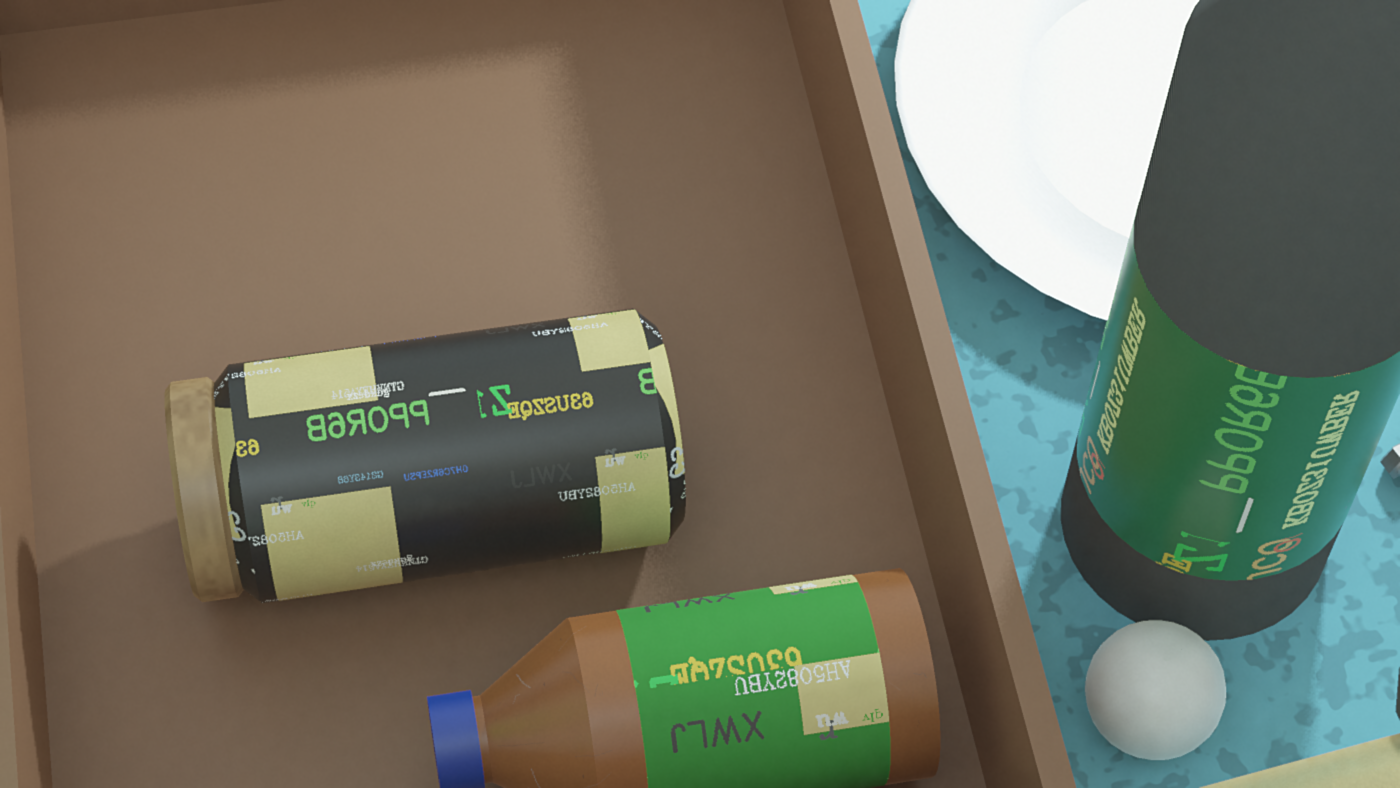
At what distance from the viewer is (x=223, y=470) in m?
0.860

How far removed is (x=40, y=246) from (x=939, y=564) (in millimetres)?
328

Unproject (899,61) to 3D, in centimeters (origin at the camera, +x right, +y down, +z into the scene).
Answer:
(7.1, -11.8, 101.9)

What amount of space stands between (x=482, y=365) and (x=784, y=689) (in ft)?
0.450

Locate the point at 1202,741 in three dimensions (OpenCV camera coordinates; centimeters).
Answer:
(15.3, 10.6, 87.7)

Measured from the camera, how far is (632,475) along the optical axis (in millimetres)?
873

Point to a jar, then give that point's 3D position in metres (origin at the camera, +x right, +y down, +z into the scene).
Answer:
[426,457], at (-0.082, 0.019, 0.863)

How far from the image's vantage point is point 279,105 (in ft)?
3.346

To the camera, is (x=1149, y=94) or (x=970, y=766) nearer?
(x=970, y=766)

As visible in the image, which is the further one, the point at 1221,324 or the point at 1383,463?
the point at 1383,463

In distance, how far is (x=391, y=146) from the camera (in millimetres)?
1012

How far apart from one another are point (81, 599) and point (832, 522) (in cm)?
24.1

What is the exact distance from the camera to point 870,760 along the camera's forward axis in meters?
0.844

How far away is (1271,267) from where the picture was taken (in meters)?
0.750

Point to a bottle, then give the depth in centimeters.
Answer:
(711, 696), 83.1 centimeters

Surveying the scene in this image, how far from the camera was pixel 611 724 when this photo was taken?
0.827 meters

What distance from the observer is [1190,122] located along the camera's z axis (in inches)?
29.18

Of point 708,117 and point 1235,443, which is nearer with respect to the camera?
point 1235,443

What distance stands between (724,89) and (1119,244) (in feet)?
0.499
